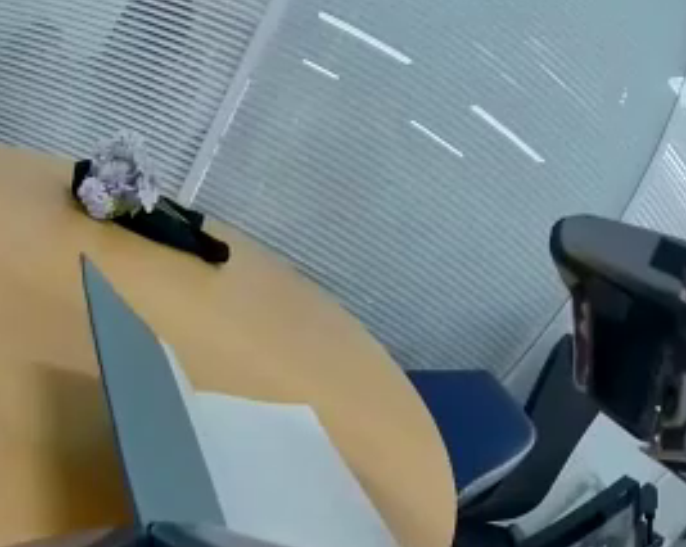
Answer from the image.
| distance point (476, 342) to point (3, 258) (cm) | 123.0 |
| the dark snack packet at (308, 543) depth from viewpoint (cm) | Not in the image |
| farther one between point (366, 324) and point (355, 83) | point (366, 324) |
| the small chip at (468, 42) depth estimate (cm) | Small chip not visible |
